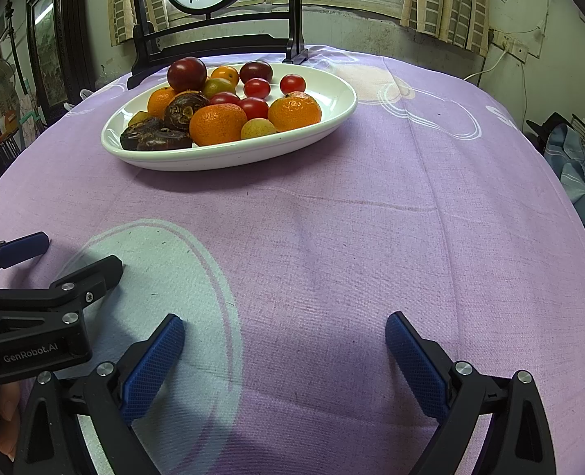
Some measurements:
- Does the dark wooden screen stand located at column 211, row 44 appear closer to the camera than the spot at column 502, row 243 in this picture?
- No
- Calculate the distance from the dark red plum located at column 187, row 73 to the white oval plate located at column 223, row 161. Roughly is fine.
- Approx. 125mm
- Tell me the distance from the camera to the dark red plum located at column 187, row 73. Roughly is fine.
- Approx. 186mm
- Which of the two, the white oval plate located at column 223, row 161 or the spot at column 354, row 81, is further from the camera?
- The spot at column 354, row 81
- Of the spot at column 380, row 178 and the spot at column 125, row 229, which one is farther from the camera?
- The spot at column 380, row 178
- Estimate depth: the spot at column 299, row 183. Roughly is fine.
- Approx. 174mm
- Depth reading at the spot at column 114, row 177? Roughly is fine.
- Approx. 183mm
